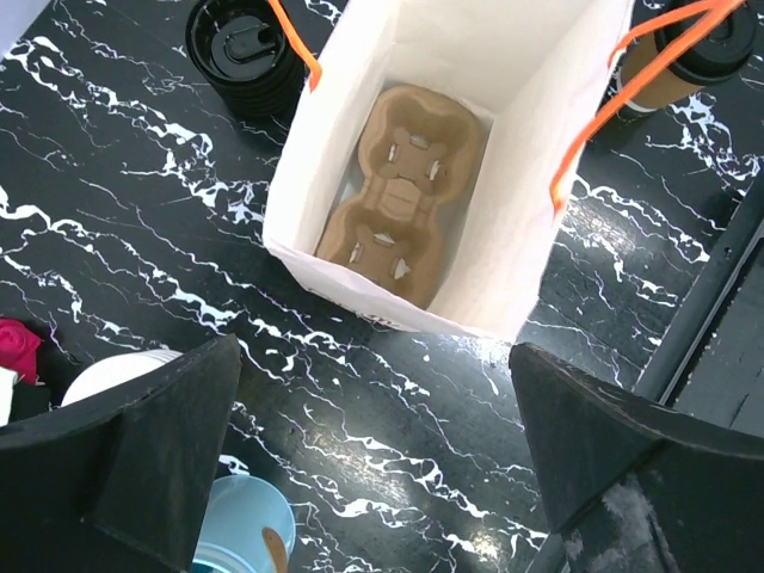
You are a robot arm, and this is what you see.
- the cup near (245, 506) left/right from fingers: Left 11 centimetres
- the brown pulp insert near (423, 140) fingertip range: 36 centimetres
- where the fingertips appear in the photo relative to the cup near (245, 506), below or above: Above
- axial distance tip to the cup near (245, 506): 3 centimetres
